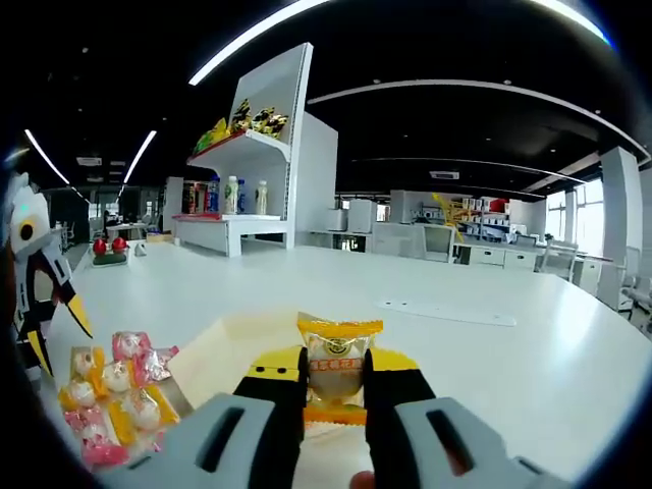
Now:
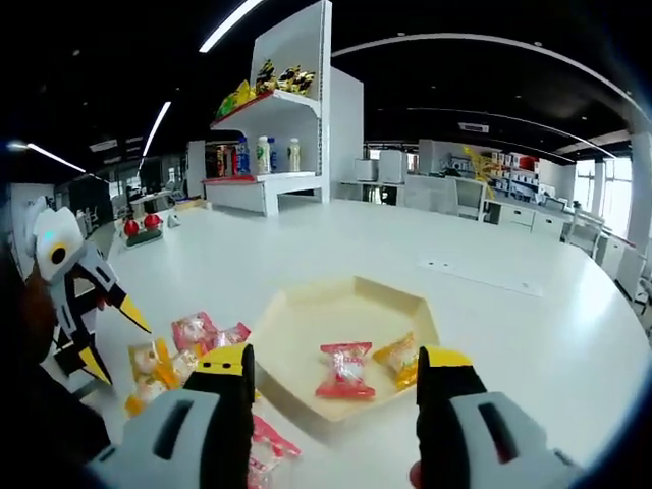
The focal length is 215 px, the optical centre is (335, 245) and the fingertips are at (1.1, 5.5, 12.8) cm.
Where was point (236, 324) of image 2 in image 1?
[171, 347]
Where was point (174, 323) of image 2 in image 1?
[114, 335]
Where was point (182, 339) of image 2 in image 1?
[119, 351]
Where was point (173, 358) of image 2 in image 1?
[107, 364]
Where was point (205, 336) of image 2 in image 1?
[138, 352]
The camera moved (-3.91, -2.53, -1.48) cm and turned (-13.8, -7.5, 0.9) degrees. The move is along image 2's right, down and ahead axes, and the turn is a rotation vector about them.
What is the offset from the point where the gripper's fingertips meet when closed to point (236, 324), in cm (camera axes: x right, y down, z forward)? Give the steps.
Same point in image 1: (171, 347)
Lens distortion: too large to triangulate
Estimated depth ≈ 23.3 cm
Right of the camera ≈ -12.2 cm
Down from the camera ≈ 9.7 cm
From the fingertips = (right, down, depth) - fingertips = (-12.2, 9.7, 23.3) - (1.1, 5.5, 12.8) = (-13.3, 4.2, 10.5) cm
Between the fingers? no
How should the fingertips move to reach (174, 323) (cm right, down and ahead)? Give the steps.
Same point in image 1: (114, 335)
Lens distortion: too large to triangulate
Estimated depth ≈ 20.3 cm
Right of the camera ≈ -20.4 cm
Down from the camera ≈ 9.9 cm
From the fingertips = (right, down, depth) - fingertips = (-20.4, 9.9, 20.3) - (1.1, 5.5, 12.8) = (-21.5, 4.4, 7.5) cm
Between the fingers? no
